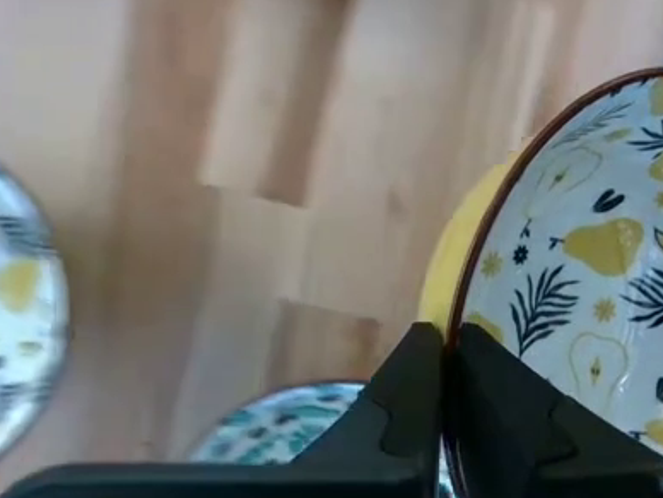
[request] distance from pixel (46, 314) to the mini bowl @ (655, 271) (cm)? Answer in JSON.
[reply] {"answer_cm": 21.0}
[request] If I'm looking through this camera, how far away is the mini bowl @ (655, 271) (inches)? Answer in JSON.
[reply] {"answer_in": 5.7}
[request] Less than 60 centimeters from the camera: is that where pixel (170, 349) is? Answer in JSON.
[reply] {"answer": true}
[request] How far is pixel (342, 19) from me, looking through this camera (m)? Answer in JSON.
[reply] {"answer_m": 0.245}
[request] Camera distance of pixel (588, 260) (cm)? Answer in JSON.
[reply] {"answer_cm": 14.0}
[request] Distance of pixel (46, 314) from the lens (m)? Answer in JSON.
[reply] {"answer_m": 0.219}
